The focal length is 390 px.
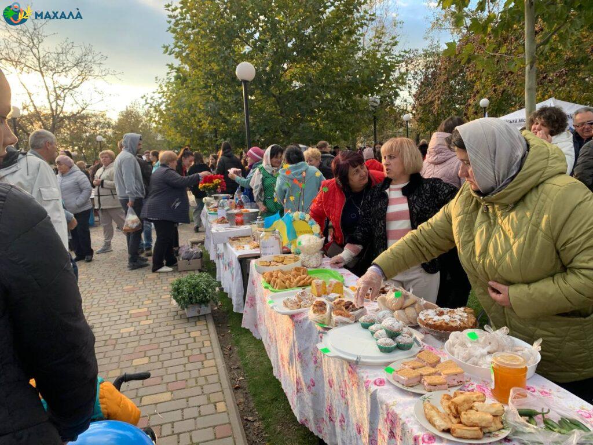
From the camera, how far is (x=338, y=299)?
91.7 inches

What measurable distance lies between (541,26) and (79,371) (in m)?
15.6

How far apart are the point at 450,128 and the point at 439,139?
0.45 meters

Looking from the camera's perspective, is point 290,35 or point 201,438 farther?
point 290,35

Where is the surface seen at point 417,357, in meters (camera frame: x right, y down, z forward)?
(0.51, 0.56, 1.61)

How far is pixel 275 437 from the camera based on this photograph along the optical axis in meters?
2.75

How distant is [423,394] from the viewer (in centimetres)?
141

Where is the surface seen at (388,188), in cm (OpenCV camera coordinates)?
(71, -27, 298)

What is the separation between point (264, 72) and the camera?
1047cm

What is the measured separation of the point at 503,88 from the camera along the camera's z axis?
15102 mm

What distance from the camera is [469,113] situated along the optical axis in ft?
60.1

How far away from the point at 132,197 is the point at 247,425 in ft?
17.4

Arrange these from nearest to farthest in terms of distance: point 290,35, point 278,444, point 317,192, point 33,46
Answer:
point 278,444, point 317,192, point 290,35, point 33,46

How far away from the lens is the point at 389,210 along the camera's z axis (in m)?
2.92

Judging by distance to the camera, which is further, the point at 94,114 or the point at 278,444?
the point at 94,114

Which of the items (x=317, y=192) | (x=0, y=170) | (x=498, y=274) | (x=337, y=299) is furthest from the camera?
(x=317, y=192)

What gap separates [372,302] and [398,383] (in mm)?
917

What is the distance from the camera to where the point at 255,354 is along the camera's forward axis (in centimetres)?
391

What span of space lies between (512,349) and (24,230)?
5.41 feet

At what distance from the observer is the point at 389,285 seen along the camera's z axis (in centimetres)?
259

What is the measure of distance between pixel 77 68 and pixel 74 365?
19951mm

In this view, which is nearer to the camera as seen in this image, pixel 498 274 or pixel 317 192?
pixel 498 274

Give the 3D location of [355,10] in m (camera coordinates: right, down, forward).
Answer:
(1.73, -6.24, 11.35)
